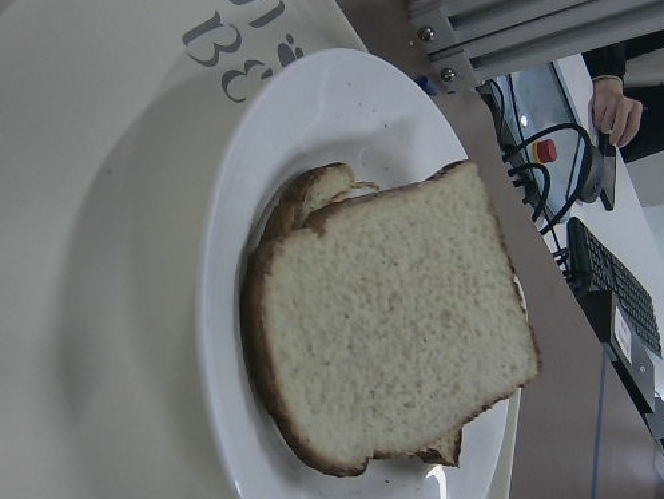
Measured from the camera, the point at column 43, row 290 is 18.0 centimetres away.
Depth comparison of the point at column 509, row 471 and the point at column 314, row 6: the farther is the point at column 509, row 471.
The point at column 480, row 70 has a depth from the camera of 38.7 centimetres.
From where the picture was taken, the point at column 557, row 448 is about 49.9 centimetres away.
